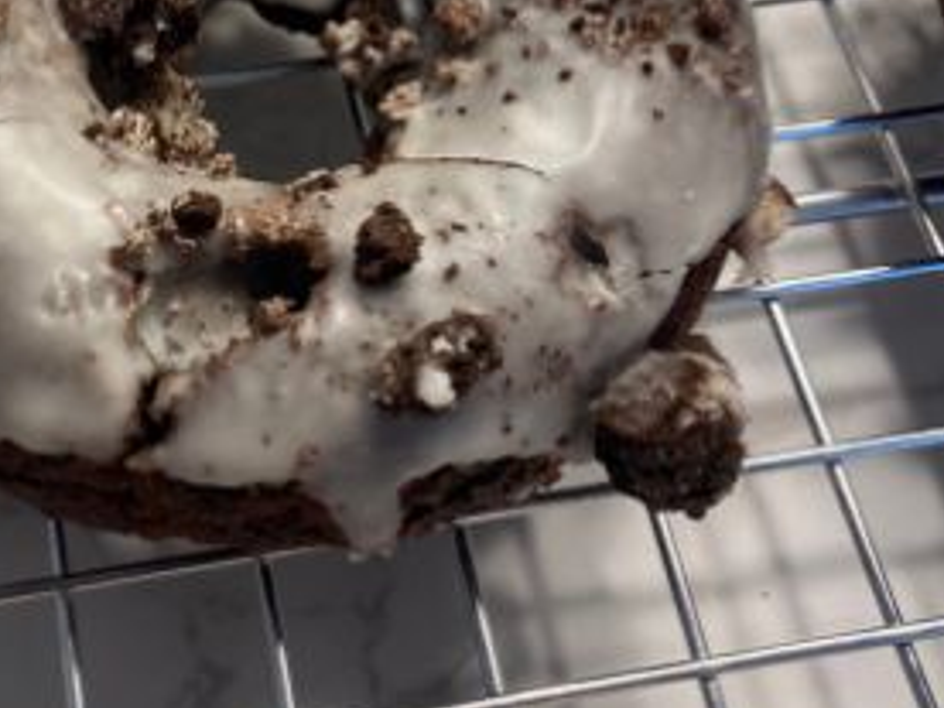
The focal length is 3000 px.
Input: Planning a pinch grasp on the chocolate cookie crumb at 672,429: how wide is it? Reply in plain English.
Output: The chocolate cookie crumb at 672,429: about 0.012m.
Input: What's the depth to the donut at 118,172? Reply in plain English.
Output: Maybe 0.247m.
Input: Find the depth of the chocolate cookie crumb at 672,429. Reply in plain English.
Output: Looks like 0.234m.
Input: How much distance lies between the donut at 118,172 and the chocolate cookie crumb at 672,429, point to point? Reply in plain English.
Output: Just about 0.049m.
